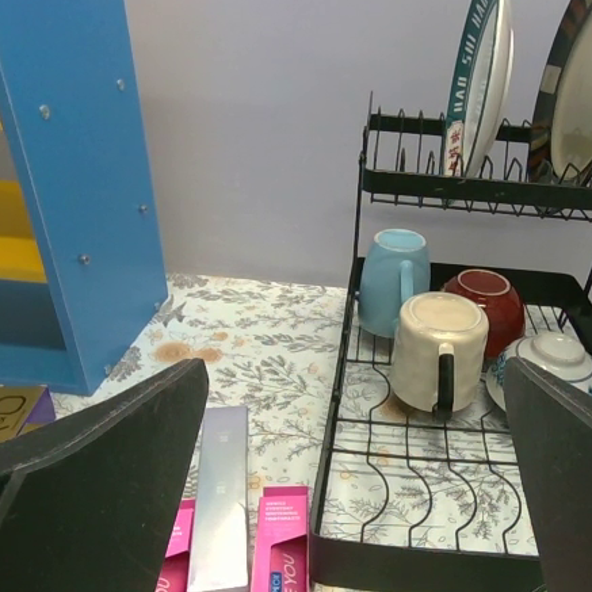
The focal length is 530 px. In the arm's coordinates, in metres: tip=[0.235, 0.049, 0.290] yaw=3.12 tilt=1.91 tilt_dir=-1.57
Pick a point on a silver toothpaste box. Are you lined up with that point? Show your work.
Silver toothpaste box: at (217, 588)
Spot straight below the gripper: below the picture
Error right in the picture: about -0.078 m
Error up in the picture: about 0.076 m
Picture right, in the arm's axes = (cos(yaw), sin(yaw)) = (cos(3.12), sin(3.12)) = (-1.000, 0.022)
Picture up, in the arm's axes = (-sin(yaw), cos(yaw)) = (-0.022, -1.000)
Move = error right * picture right + error up * picture up = -0.078 * (-1.000, 0.022) + 0.076 * (-0.022, -1.000) = (0.076, -0.078) m
Target = tip + move = (0.235, 0.049) + (0.076, -0.078) = (0.311, -0.029) m
Distance to move = sqrt(0.076^2 + (-0.078)^2) = 0.109 m
Lined up (within 0.02 m)? 0.109 >= 0.02, so no
